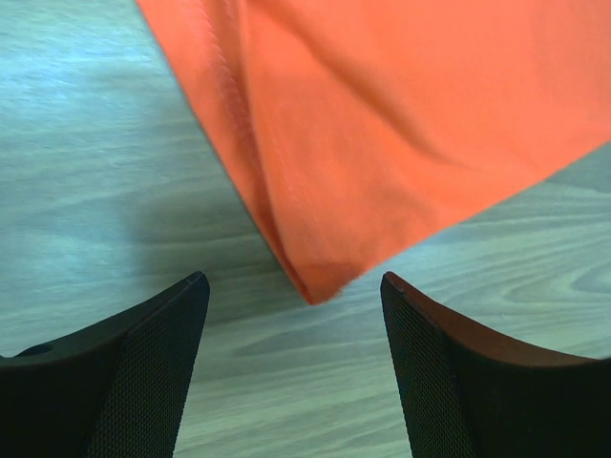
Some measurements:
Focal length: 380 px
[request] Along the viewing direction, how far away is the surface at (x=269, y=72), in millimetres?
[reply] Its depth is about 135 mm.
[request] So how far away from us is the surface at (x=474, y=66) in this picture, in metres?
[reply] It's 0.155 m away.
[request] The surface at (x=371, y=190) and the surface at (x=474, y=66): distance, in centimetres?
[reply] Roughly 6.7 cm in a straight line.
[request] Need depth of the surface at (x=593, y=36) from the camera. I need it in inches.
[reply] Estimated at 6.5 in.
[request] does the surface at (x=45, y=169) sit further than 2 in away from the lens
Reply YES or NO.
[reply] YES
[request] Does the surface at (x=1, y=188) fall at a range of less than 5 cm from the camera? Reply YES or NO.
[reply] NO
